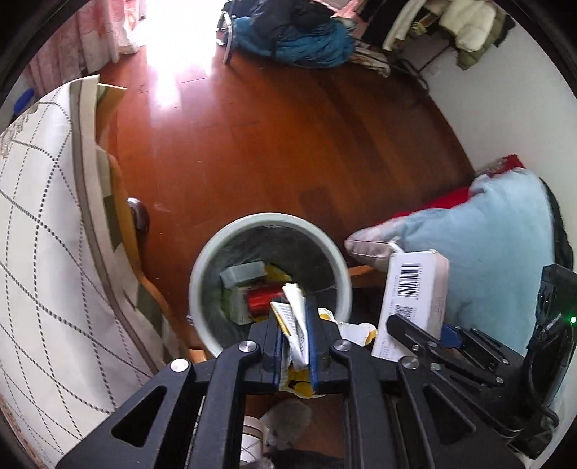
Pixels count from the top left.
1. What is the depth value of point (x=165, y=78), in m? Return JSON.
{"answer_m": 0.577}
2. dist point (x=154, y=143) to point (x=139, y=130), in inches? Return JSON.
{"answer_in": 3.6}
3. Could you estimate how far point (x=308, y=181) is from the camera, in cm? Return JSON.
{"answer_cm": 68.2}
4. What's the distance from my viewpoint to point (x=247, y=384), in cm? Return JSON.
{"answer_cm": 6.4}
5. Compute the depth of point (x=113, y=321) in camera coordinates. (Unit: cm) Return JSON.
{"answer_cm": 14.8}
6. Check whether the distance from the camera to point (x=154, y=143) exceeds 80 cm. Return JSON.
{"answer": false}
